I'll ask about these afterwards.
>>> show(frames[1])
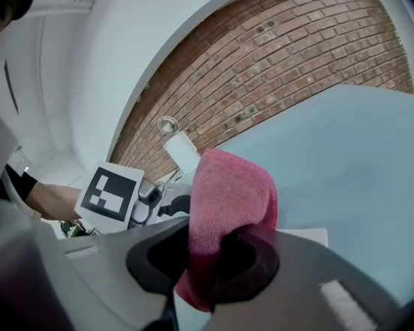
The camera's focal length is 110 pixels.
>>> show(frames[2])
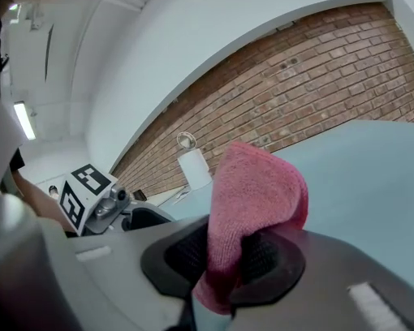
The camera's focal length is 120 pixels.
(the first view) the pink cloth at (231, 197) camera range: 9.1 cm
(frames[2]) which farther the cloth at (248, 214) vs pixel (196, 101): pixel (196, 101)
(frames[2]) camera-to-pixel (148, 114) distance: 93.1 cm
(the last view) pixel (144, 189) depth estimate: 160.0 cm
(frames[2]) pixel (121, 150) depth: 137.3 cm
